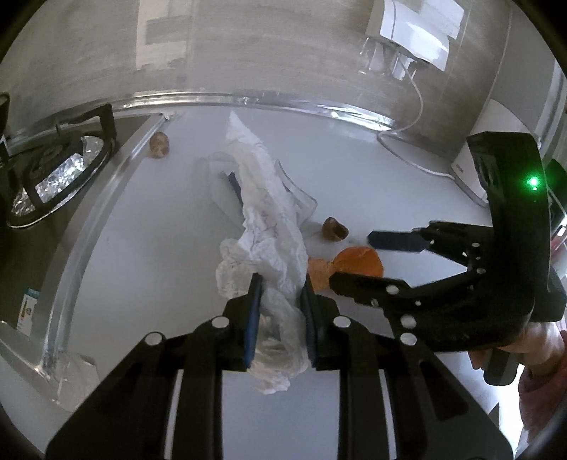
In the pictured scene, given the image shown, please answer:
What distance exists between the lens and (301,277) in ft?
0.36

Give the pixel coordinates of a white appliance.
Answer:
[477,158]

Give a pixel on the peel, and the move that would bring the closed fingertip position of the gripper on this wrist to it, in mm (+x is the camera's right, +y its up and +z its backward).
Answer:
(358,264), offset (57, 11, -18)

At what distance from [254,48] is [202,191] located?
319 mm

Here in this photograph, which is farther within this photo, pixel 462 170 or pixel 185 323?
pixel 462 170

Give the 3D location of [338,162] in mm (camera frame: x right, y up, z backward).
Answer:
(85, 99, -297)

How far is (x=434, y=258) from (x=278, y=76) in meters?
0.41

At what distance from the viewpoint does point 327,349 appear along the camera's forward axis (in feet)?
0.23

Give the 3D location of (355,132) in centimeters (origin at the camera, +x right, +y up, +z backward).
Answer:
(15.4, 20.0, -39.4)

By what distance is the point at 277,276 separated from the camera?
0.11 m

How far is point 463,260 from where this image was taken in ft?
0.39

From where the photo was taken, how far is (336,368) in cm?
6.7

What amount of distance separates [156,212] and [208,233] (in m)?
0.06

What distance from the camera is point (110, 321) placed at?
0.362ft

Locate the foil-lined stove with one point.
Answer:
[60,173]

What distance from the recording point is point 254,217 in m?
0.12

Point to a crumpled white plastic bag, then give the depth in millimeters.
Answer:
(269, 219), 122 millimeters

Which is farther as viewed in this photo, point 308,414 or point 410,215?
point 410,215

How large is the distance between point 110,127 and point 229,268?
291mm

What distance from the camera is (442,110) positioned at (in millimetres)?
391

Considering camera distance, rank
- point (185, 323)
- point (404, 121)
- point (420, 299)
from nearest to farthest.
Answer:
1. point (420, 299)
2. point (185, 323)
3. point (404, 121)
